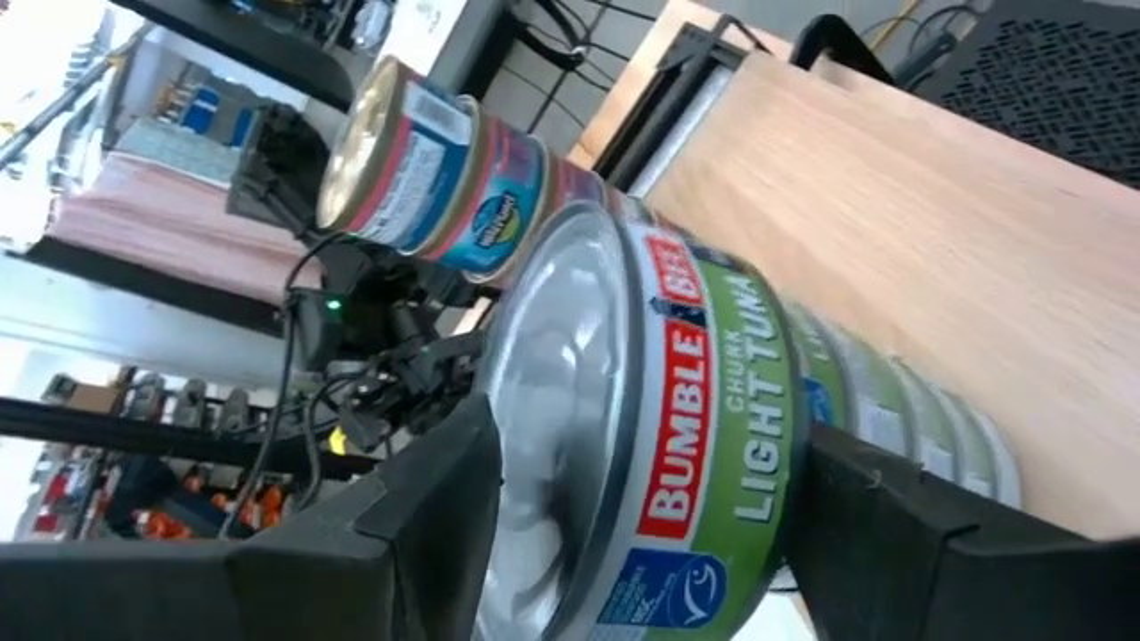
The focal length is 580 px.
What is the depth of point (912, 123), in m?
0.28
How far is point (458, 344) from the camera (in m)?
0.45
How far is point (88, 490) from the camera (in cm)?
343.6
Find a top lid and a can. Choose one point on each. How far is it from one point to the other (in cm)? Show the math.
Top lid: pixel (342, 177), depth ≈ 26.7 cm
Can: pixel (398, 170), depth ≈ 24.4 cm
Gap in the image plane ≈ 3.3 cm
Depth gap = 26.7 - 24.4 = 2.3 cm
Straight-line distance = √(gap in the image plane² + depth gap²) = √(3.3² + 2.3²) = 4.0 cm
